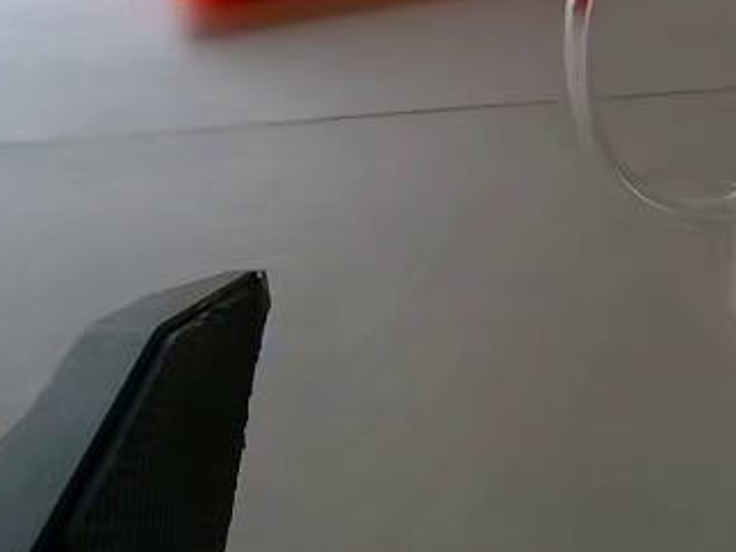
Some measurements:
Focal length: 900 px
<question>How far from the camera would you say the surface at (516,439) is?</question>
<answer>Somewhere near 16.1 cm.</answer>
<question>What's the additional depth of the surface at (399,133) compared with the surface at (682,416)?</question>
<answer>The gap is 10.3 cm.</answer>
<question>Roughly how much farther back than the surface at (632,505) is the surface at (677,327)?</question>
<answer>The gap is 3.4 cm.</answer>
<question>How distant is the surface at (632,505) from the surface at (677,327)?</question>
<answer>I get 4.8 cm.</answer>
<question>I'd like the distance from the camera to the surface at (493,484).</question>
<answer>The camera is 15.3 cm from the surface at (493,484).</answer>
<question>Give the depth of the surface at (732,548) relative to the camera.</question>
<answer>Roughly 13.6 cm.</answer>
<question>dist the surface at (399,133) to the surface at (732,548)?</question>
<answer>That's roughly 16.0 cm.</answer>
<question>The surface at (493,484) is how far from the surface at (516,439)?</question>
<answer>They're about 1.1 cm apart.</answer>
